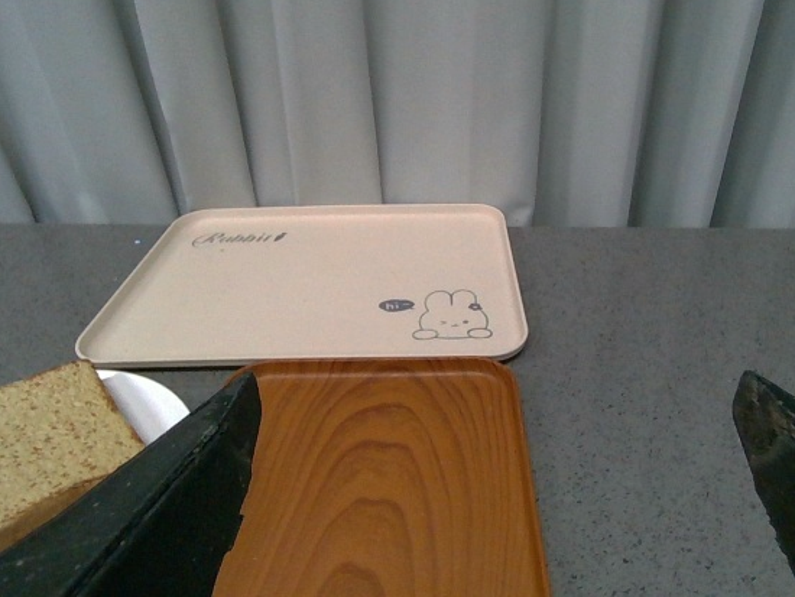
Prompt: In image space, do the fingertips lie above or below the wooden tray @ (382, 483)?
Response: above

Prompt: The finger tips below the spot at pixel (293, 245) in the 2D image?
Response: yes

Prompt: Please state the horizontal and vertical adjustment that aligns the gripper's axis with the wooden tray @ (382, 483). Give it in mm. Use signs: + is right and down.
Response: (-45, 238)

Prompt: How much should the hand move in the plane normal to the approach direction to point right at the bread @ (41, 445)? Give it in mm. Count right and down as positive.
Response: (-235, 186)

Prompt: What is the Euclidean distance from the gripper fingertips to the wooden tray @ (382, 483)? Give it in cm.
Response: 29.4

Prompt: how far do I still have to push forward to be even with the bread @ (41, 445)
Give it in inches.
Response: 5.9

